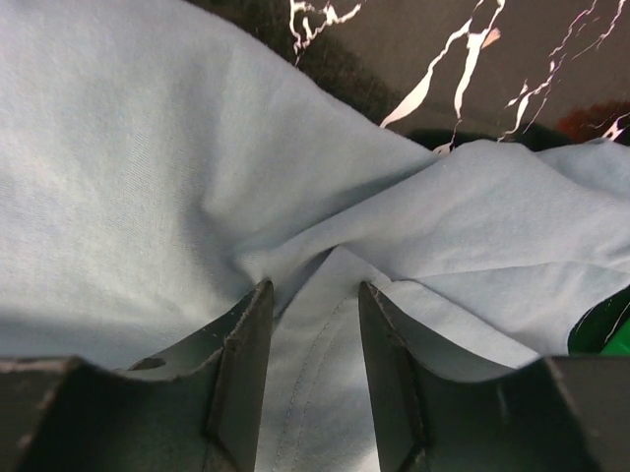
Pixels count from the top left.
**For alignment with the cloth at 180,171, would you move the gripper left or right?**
left

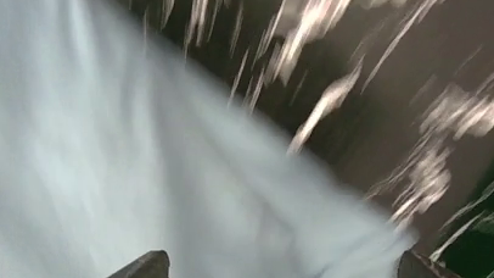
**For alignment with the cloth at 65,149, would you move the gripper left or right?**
left

